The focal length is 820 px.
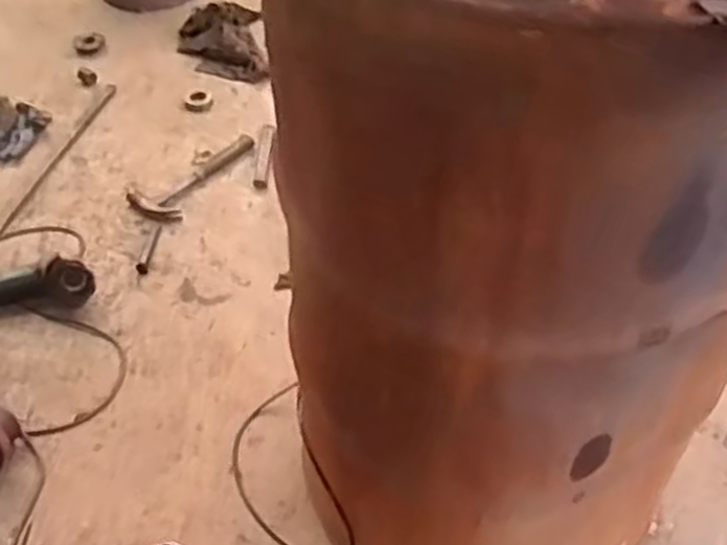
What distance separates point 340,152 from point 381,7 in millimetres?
151

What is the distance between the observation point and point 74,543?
1225 mm

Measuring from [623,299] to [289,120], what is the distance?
1.126 ft

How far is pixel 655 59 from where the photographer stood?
539 mm

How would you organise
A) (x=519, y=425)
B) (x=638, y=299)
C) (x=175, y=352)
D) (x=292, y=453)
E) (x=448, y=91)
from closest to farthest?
(x=448, y=91) → (x=638, y=299) → (x=519, y=425) → (x=292, y=453) → (x=175, y=352)

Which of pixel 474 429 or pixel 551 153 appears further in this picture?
pixel 474 429

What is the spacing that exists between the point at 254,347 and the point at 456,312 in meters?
0.84

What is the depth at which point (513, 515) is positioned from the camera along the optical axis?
0.92 metres

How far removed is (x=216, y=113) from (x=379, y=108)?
1.45 m

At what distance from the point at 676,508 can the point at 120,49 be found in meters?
1.72

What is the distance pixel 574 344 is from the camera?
71.2 cm

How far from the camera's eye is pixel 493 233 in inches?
25.75

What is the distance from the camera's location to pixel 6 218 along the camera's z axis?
1737mm

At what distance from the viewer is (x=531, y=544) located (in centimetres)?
98.3

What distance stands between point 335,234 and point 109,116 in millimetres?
1373

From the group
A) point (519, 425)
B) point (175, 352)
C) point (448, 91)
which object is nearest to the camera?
point (448, 91)

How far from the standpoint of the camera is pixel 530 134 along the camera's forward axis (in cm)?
58.4

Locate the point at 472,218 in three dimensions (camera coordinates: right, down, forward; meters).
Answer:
(0.083, -0.039, 0.648)

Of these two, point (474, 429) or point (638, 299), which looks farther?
point (474, 429)

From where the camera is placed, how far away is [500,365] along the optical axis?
744 millimetres

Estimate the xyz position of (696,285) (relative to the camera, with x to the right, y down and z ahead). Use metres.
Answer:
(0.275, 0.013, 0.703)

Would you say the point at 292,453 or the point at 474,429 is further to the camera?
the point at 292,453

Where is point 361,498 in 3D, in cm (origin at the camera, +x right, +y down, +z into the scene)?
(-0.3, 30.2, 106.8)
